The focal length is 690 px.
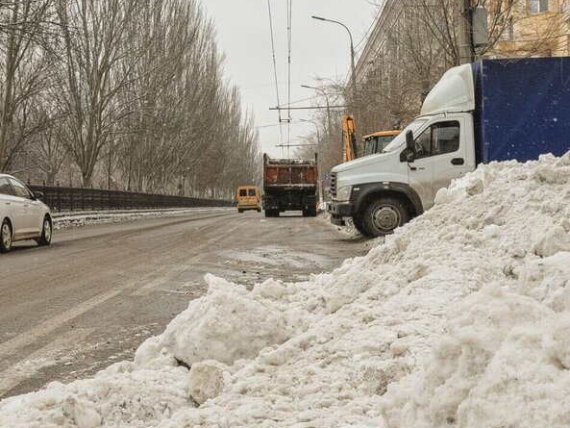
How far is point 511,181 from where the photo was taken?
669 centimetres

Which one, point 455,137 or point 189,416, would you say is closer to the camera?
point 189,416

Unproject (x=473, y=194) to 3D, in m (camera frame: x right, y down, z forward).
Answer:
(2.02, -0.21, 7.20)

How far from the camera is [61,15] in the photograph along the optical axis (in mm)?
24921

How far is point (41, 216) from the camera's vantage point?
15675mm

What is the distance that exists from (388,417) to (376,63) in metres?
34.3

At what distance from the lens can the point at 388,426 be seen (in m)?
2.26

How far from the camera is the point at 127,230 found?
72.4 feet

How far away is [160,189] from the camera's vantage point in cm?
5862

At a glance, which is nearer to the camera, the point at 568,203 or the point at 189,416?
the point at 189,416

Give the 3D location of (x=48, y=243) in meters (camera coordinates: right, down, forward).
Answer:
(-5.24, 0.67, 15.88)

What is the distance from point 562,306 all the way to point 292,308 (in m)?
2.15

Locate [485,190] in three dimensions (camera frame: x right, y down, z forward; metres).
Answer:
(2.04, -0.23, 6.81)

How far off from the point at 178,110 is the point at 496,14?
35.2 metres

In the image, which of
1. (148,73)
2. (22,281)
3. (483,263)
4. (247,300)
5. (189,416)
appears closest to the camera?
(189,416)

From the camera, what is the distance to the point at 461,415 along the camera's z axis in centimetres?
198

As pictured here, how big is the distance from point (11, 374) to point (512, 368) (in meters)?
3.23

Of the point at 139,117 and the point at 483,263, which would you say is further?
the point at 139,117

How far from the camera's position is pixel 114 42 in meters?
36.0

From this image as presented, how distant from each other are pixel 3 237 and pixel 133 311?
26.6ft

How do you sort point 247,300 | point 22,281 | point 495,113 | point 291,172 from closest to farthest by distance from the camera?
1. point 247,300
2. point 22,281
3. point 495,113
4. point 291,172

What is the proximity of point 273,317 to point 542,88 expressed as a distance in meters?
10.6

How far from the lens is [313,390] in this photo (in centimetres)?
315
